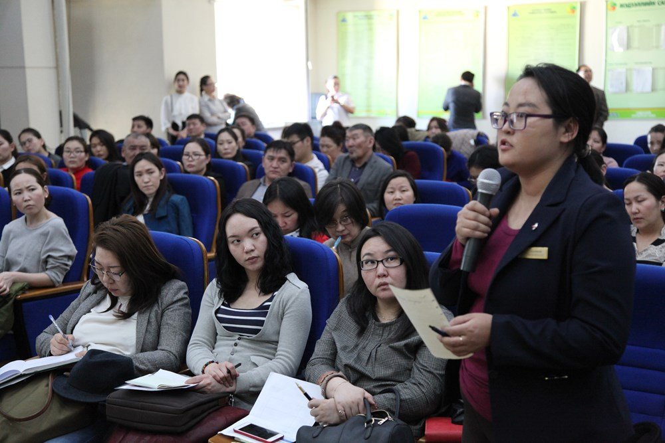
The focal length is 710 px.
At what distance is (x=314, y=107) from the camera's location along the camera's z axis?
1270 centimetres

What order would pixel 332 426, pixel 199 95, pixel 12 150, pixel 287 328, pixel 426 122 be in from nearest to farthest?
pixel 332 426, pixel 287 328, pixel 12 150, pixel 199 95, pixel 426 122

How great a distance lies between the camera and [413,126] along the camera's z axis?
8609 millimetres

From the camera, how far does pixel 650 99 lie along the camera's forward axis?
10312 mm

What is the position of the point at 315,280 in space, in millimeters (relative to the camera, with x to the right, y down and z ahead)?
(-60, 209, 2500)

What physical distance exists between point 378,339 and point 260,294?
0.55 m

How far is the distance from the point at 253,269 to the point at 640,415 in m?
1.33

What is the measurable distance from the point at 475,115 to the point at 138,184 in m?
8.03

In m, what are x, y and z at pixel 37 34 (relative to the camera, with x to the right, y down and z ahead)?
(-3.46, -2.20, 8.29)

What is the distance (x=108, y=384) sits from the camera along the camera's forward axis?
2.25 m

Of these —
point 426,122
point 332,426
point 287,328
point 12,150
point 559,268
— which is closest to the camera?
point 559,268

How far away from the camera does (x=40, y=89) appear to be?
834 cm

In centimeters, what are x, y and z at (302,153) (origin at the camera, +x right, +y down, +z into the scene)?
(-26, -58, 596)

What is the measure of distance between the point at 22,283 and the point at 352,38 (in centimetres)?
1003

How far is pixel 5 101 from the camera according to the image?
8.30 m

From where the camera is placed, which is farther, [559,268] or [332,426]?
[332,426]

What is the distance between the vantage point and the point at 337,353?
7.22 feet

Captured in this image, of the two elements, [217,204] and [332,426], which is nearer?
[332,426]

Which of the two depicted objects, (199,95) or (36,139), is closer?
(36,139)

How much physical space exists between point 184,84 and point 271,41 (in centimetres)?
302

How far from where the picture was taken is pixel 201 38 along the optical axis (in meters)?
10.2

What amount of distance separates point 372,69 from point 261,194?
27.0ft

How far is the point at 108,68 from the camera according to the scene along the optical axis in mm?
10109
